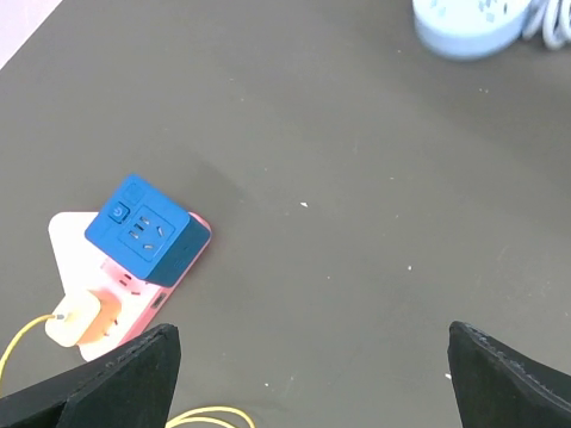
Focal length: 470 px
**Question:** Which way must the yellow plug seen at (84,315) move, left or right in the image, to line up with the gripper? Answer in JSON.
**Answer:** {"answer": "right"}

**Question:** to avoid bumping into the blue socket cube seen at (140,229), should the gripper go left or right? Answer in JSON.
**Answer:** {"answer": "right"}

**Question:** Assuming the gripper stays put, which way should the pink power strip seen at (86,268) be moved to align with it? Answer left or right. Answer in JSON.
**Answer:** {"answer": "right"}

